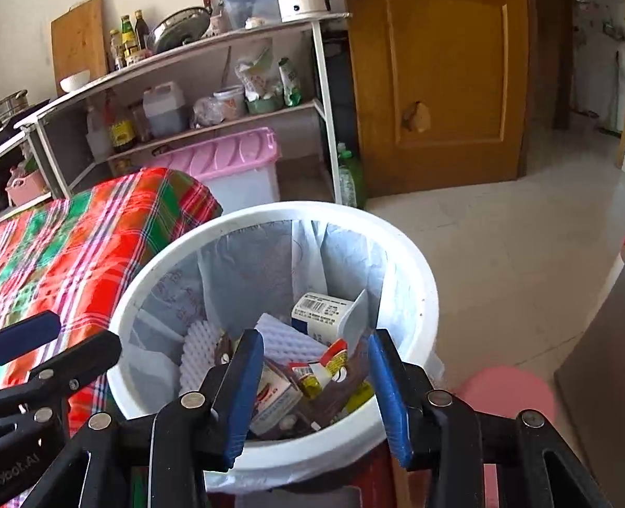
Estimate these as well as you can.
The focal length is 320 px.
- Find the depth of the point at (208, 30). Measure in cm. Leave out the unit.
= 91.6
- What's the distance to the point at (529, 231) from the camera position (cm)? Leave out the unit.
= 101.0
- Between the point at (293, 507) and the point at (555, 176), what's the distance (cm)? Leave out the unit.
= 179.7
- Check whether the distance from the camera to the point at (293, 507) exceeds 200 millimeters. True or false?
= true
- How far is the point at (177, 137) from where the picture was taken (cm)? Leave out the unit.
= 113.6
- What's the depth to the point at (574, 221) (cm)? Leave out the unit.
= 101.4
